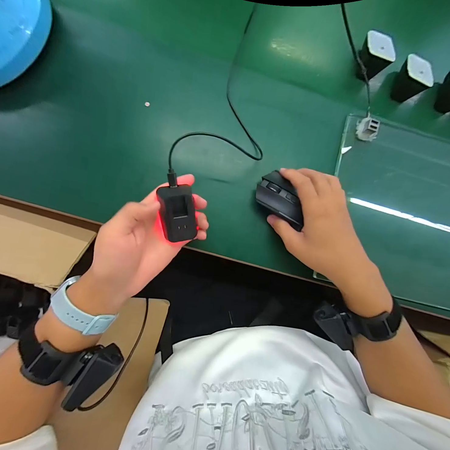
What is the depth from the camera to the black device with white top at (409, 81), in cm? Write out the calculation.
Edge pixels: (425, 59), (399, 103)
Real size parallel to the image plane ≈ 8.7 cm
Apparent size = √((425 − 399)² + (103 − 59)²) = 51 px
Focal length ≈ 210 px
Distance from the camera = focal length × real size ÷ apparent size = 210 × 8.7 ÷ 51 = 35.8 cm
